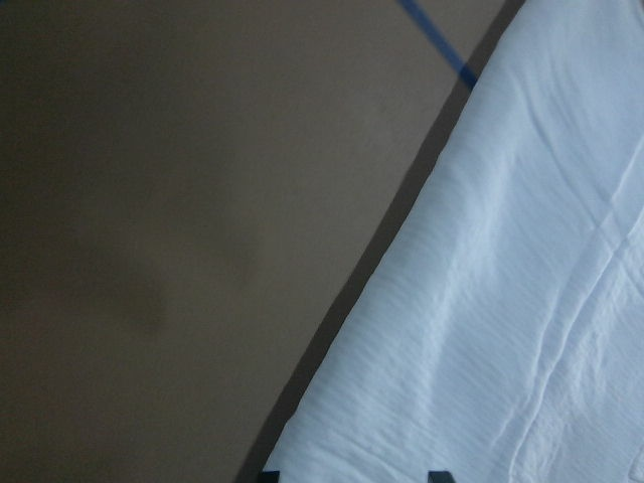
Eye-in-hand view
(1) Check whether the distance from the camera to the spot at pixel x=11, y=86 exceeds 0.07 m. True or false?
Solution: true
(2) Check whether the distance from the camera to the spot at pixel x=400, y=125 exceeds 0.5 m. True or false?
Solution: false
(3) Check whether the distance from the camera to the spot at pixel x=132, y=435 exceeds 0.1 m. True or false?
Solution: true
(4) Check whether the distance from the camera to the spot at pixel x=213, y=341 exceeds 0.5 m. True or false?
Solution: false
